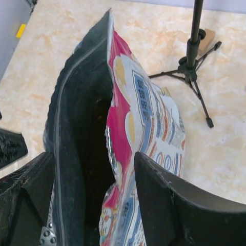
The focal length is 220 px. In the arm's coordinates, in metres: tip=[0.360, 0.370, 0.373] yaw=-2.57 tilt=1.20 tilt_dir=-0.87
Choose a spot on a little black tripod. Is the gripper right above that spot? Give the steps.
Little black tripod: pixel (194, 48)
Where the gripper would land: (145, 183)
Offset right in the image ≈ 0.105 m
Offset up in the image ≈ 0.202 m
Image right, in the arm's axes = (cos(yaw), sin(yaw)) = (cos(-2.57), sin(-2.57)) = (-0.841, -0.541)
Image up, in the arm's axes = (-sin(yaw), cos(yaw)) = (0.541, -0.841)
Move = offset right × image right + offset up × image up = 0.105 × (-0.841, -0.541) + 0.202 × (0.541, -0.841) = (0.021, -0.227) m
Target = tip + move = (0.360, 0.370) + (0.021, -0.227) = (0.381, 0.143) m
Length of the move = √(0.021² + (-0.227)²) = 0.228 m
Lined up (within 0.02 m)? 0.228 ≥ 0.02, so no
